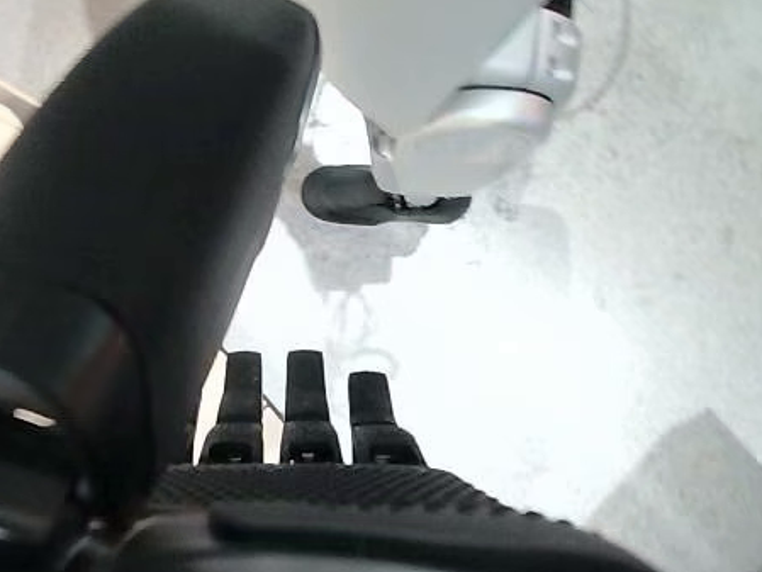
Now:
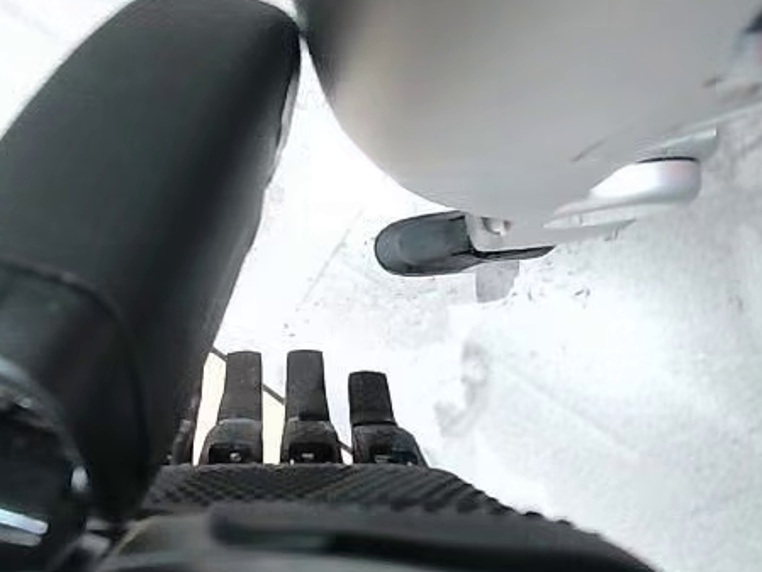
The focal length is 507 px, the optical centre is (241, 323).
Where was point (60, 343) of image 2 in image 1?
on the gripper
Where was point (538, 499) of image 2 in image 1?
hidden
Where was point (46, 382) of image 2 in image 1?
on the gripper
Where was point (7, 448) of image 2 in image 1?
on the gripper
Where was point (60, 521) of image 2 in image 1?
on the gripper
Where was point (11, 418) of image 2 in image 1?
on the gripper
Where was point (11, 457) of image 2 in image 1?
on the gripper
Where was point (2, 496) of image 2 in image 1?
on the gripper
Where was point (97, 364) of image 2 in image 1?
on the gripper
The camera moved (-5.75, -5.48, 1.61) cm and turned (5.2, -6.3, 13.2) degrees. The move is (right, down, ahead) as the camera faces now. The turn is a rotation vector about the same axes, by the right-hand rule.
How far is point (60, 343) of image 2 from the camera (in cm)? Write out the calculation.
In image 1: it moves with the camera, so can't triangulate
Depth by eye ~ 4.8 cm
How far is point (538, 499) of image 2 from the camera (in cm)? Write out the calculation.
In image 1: hidden, so can't triangulate
Depth by eye ~ 60.9 cm
